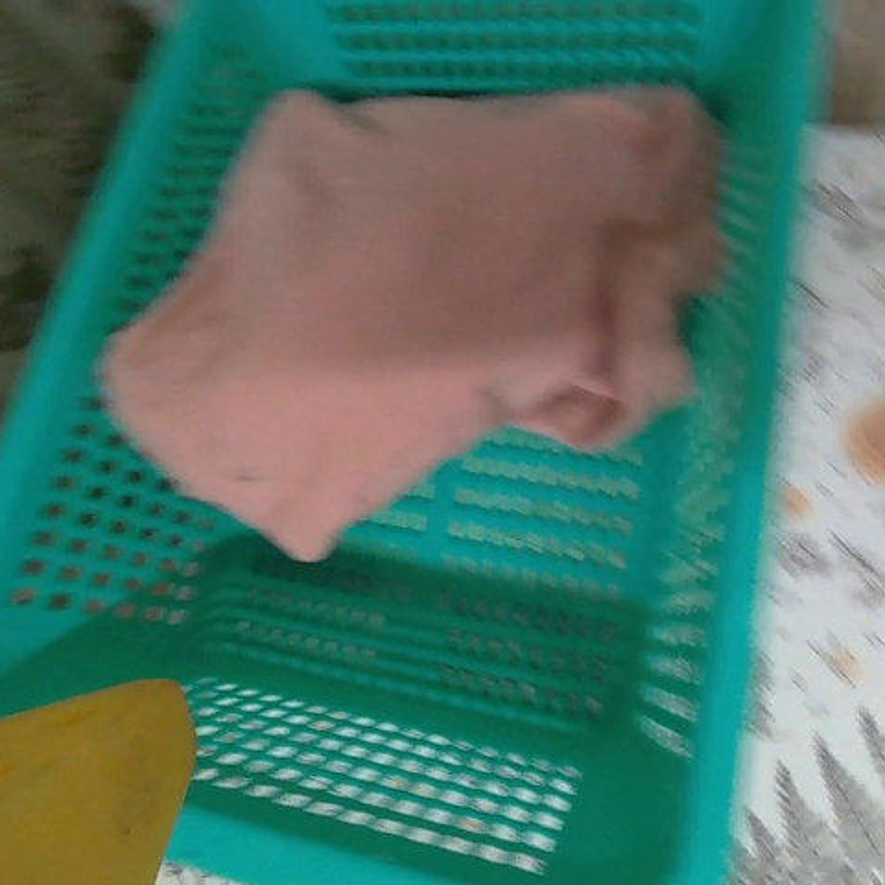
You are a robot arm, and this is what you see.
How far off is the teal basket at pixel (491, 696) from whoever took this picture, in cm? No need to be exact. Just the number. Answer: 30
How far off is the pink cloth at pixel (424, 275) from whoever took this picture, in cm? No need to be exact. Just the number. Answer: 28
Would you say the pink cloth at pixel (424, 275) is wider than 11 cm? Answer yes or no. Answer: Yes.
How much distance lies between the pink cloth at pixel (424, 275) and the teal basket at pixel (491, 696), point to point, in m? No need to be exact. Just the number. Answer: 0.17
